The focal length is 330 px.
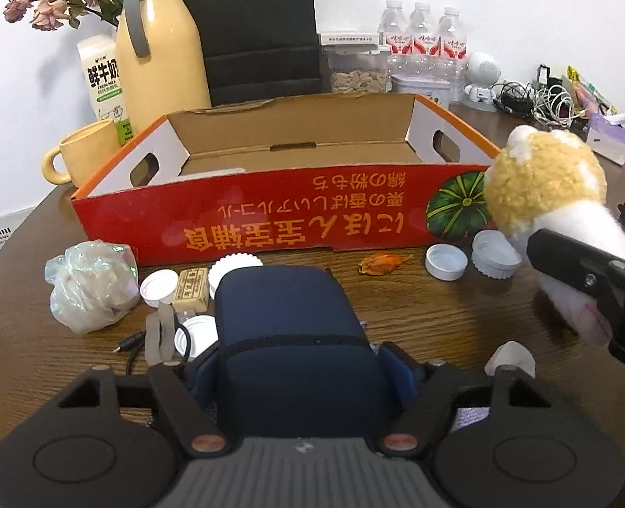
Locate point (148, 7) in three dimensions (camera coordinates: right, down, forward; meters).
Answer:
(-0.230, -0.355, 0.326)

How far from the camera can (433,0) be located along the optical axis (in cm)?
51.4

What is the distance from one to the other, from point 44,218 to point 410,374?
0.48 meters

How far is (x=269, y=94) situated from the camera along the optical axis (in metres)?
0.55

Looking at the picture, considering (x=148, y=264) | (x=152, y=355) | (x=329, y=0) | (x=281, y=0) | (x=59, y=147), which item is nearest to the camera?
(x=152, y=355)

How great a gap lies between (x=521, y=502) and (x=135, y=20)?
0.51 meters

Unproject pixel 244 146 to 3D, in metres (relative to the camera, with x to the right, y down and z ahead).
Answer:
(-0.088, -0.141, 0.409)

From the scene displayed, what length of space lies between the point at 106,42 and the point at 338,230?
1.874 feet

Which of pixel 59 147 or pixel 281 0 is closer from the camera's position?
pixel 59 147

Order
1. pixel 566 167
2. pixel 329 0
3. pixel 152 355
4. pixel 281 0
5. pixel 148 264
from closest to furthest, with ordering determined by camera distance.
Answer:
pixel 566 167
pixel 152 355
pixel 148 264
pixel 281 0
pixel 329 0

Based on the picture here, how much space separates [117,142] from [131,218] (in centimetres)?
29.7

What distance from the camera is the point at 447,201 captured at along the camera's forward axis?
212 mm

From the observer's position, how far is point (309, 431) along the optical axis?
3.95 inches

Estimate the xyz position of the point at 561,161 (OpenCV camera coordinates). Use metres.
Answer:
(0.115, -0.044, 0.115)

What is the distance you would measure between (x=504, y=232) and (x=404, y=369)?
9.0 centimetres

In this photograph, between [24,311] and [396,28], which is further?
[396,28]

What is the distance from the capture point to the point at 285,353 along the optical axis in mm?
124

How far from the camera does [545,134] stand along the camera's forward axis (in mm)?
126

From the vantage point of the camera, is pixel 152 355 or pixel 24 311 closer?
pixel 152 355

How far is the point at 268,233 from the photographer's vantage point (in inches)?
8.79

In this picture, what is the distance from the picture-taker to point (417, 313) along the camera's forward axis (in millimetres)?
194

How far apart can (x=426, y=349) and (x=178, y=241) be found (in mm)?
180

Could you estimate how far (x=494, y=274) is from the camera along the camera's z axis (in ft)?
0.68
